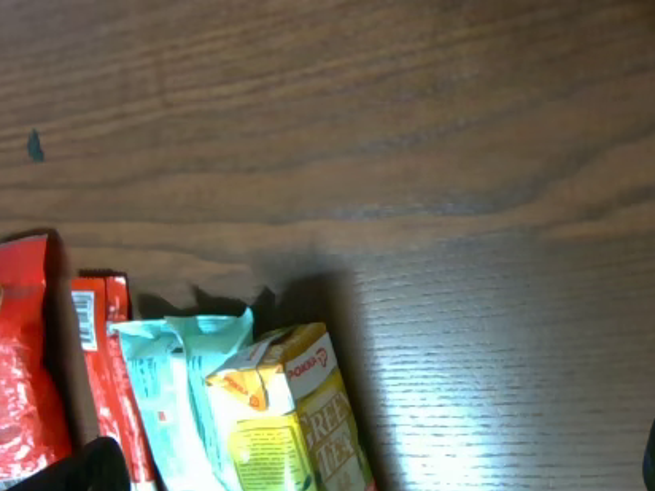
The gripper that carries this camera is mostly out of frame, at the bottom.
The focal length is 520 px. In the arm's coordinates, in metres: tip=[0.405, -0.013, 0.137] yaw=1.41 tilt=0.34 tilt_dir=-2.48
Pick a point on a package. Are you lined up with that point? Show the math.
Package: pixel (286, 421)
Spot straight below the gripper: (455, 299)
Gap right in the image ≈ -0.061 m
Gap up in the image ≈ -0.043 m
Image right, in the arm's axes = (cos(yaw), sin(yaw)) = (cos(1.41), sin(1.41)) = (0.160, 0.987)
Image up, in the arm's axes = (-sin(yaw), cos(yaw)) = (-0.987, 0.160)
Move = gap right × image right + gap up × image up = -0.061 × (0.160, 0.987) + (-0.043) × (-0.987, 0.160) = (0.033, -0.067) m
New position = tip + move = (0.405, -0.013) + (0.033, -0.067) = (0.438, -0.080) m
Distance to move = √(0.033² + (-0.067)²) = 0.075 m
Lined up (within 0.02 m)? 0.075 ≥ 0.02, so no
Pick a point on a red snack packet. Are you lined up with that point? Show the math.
Red snack packet: pixel (99, 294)
Spot straight below the gripper: (455, 299)
Gap right in the image ≈ -0.192 m
Gap up in the image ≈ -0.009 m
Image right, in the arm's axes = (cos(yaw), sin(yaw)) = (cos(1.41), sin(1.41)) = (0.160, 0.987)
Image up, in the arm's axes = (-sin(yaw), cos(yaw)) = (-0.987, 0.160)
Move = gap right × image right + gap up × image up = -0.192 × (0.160, 0.987) + (-0.009) × (-0.987, 0.160) = (-0.022, -0.191) m
New position = tip + move = (0.405, -0.013) + (-0.022, -0.191) = (0.383, -0.204) m
Distance to move = √((-0.022)² + (-0.191)²) = 0.192 m
Lined up (within 0.02 m)? 0.192 ≥ 0.02, so no
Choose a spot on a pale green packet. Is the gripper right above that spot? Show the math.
Pale green packet: pixel (177, 348)
Spot straight below the gripper: (455, 299)
Gap right in the image ≈ -0.132 m
Gap up in the image ≈ -0.029 m
Image right, in the arm's axes = (cos(yaw), sin(yaw)) = (cos(1.41), sin(1.41)) = (0.160, 0.987)
Image up, in the arm's axes = (-sin(yaw), cos(yaw)) = (-0.987, 0.160)
Move = gap right × image right + gap up × image up = -0.132 × (0.160, 0.987) + (-0.029) × (-0.987, 0.160) = (0.008, -0.135) m
New position = tip + move = (0.405, -0.013) + (0.008, -0.135) = (0.413, -0.148) m
Distance to move = √(0.008² + (-0.135)²) = 0.135 m
Lined up (within 0.02 m)? 0.135 ≥ 0.02, so no
